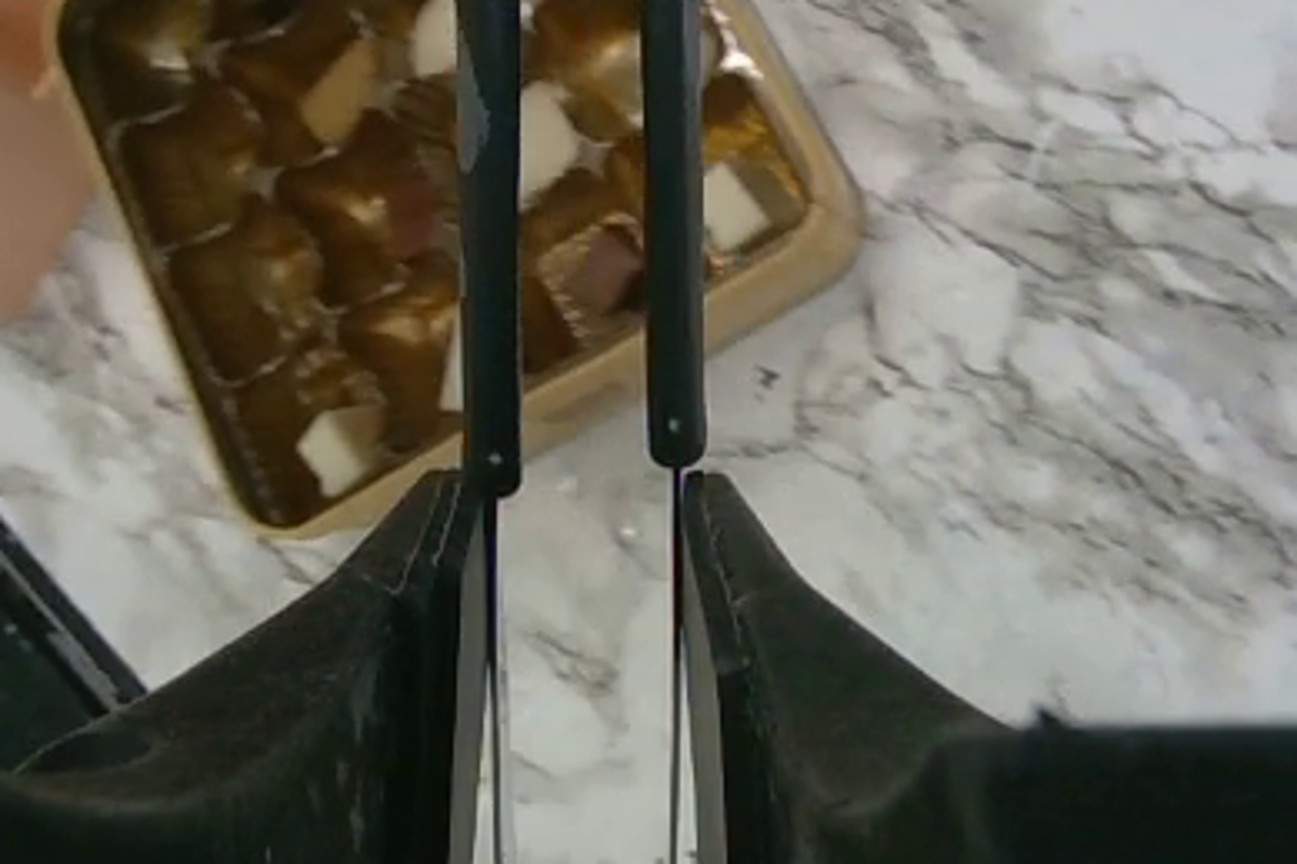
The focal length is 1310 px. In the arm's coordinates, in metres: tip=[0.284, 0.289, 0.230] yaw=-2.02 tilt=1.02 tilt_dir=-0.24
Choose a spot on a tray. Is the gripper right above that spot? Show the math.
Tray: pixel (255, 55)
Spot straight below the gripper: (879, 493)
Error right in the image ≈ -0.165 m
Error up in the image ≈ 0.126 m
Image right, in the arm's axes = (cos(yaw), sin(yaw)) = (cos(-2.02), sin(-2.02)) = (-0.434, -0.901)
Image up, in the arm's axes = (-sin(yaw), cos(yaw)) = (0.901, -0.434)
Move = error right · image right + error up · image up = -0.165 · (-0.434, -0.901) + 0.126 · (0.901, -0.434) = (0.185, 0.094) m
Target = tip + move = (0.284, 0.289) + (0.185, 0.094) = (0.469, 0.383) m
Length of the move = √(0.185² + 0.094²) = 0.208 m
Lined up (within 0.02 m)? 0.208 ≥ 0.02, so no
